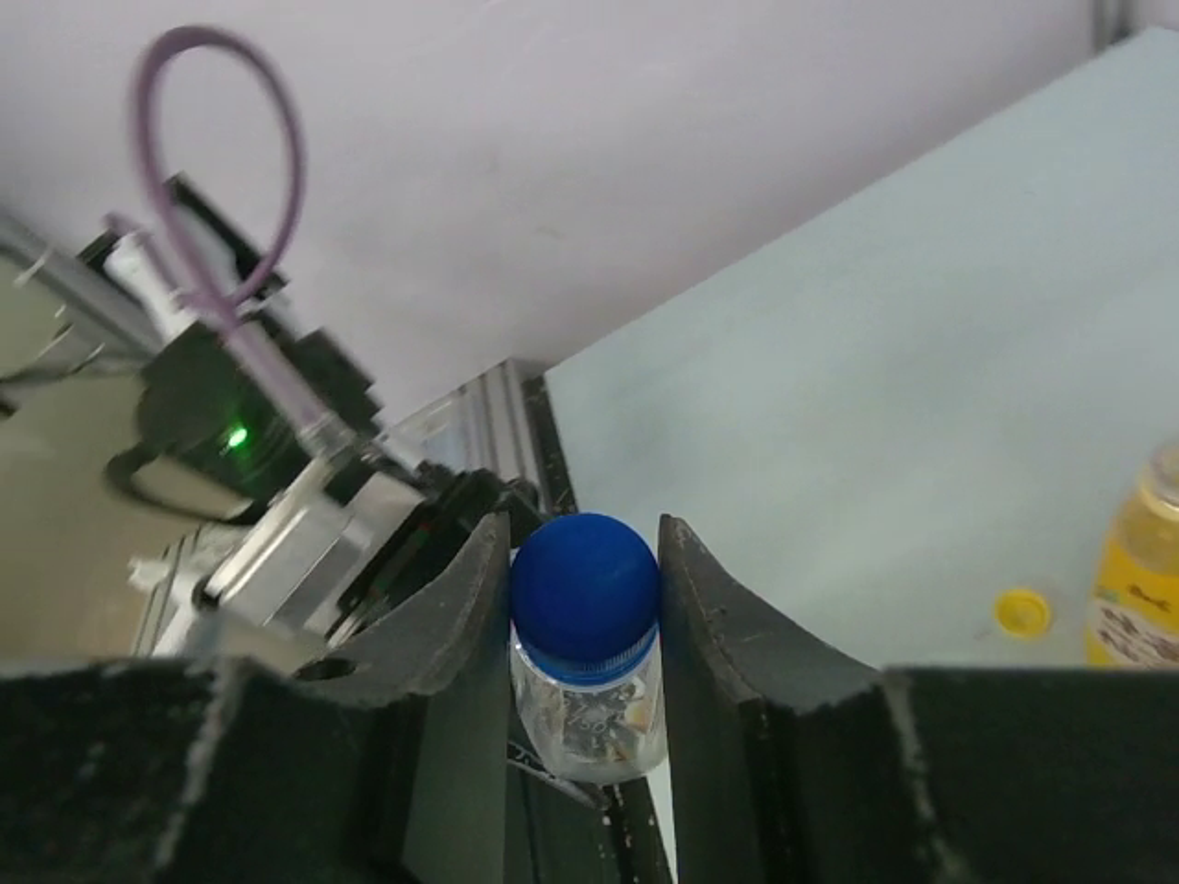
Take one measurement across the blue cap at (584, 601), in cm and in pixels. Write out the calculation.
Physical size ≈ 2.9 cm
Edges: (584, 514), (584, 682)
Apparent size = 682 - 514 = 168 px
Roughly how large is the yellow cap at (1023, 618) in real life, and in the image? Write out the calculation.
Physical size ≈ 3.1 cm
Edges: (1023, 588), (1023, 638)
Apparent size = 638 - 588 = 50 px
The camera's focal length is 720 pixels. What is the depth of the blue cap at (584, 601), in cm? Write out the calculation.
Depth = focal length × physical size / apparent size = 720 × 2.9 / 168 = 12.4 cm
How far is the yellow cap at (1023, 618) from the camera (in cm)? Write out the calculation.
Depth = focal length × physical size / apparent size = 720 × 3.1 / 50 = 44.6 cm
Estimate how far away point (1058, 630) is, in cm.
42.4
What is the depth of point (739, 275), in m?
0.771
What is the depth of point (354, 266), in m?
0.767
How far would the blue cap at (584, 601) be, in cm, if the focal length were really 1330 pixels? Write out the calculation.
Depth = focal length × physical size / apparent size = 1330 × 2.9 / 168 = 23.0 cm
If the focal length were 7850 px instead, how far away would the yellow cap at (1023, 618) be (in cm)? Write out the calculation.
Depth = focal length × physical size / apparent size = 7850 × 3.1 / 50 = 486.7 cm
